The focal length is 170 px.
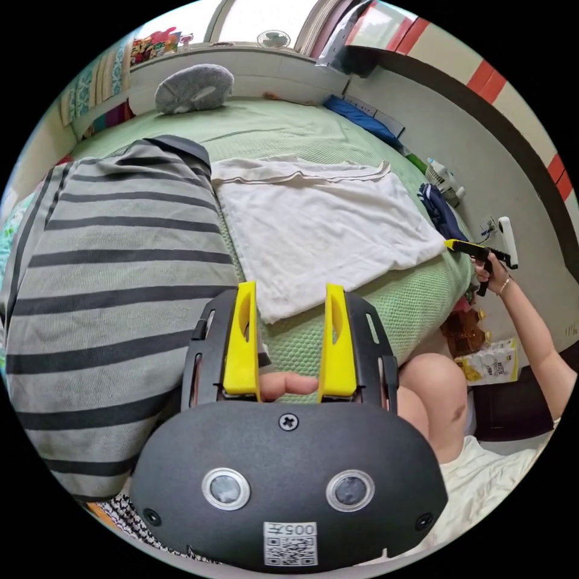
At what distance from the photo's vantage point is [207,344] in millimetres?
76

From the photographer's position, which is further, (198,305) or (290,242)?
(290,242)

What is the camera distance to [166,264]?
12.6 cm

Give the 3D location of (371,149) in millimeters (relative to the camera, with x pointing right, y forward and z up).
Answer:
(407, 614, 730)

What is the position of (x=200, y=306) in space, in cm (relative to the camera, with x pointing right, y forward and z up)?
(-7.7, 13.1, -1.0)

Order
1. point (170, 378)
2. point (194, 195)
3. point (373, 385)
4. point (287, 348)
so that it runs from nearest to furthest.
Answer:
point (373, 385) → point (170, 378) → point (194, 195) → point (287, 348)

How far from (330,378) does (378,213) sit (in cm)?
44.5

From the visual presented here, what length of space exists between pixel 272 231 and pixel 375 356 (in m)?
0.272

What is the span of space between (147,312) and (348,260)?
30.7 centimetres

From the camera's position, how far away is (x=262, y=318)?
237 mm

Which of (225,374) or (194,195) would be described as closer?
(225,374)

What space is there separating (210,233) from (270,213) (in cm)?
16.6

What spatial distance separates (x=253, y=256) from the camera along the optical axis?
0.268 m

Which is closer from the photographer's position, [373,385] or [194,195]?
[373,385]

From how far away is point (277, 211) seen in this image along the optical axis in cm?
31.0

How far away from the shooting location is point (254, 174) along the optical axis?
1.084 feet

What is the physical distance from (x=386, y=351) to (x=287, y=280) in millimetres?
202

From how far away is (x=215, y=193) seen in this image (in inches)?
11.33

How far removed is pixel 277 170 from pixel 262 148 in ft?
0.456

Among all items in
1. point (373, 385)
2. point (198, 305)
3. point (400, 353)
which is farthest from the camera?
point (400, 353)

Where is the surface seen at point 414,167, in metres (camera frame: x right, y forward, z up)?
(0.824, 0.759, 0.843)

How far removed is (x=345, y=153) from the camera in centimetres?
49.5

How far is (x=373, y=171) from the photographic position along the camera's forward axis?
0.479 metres
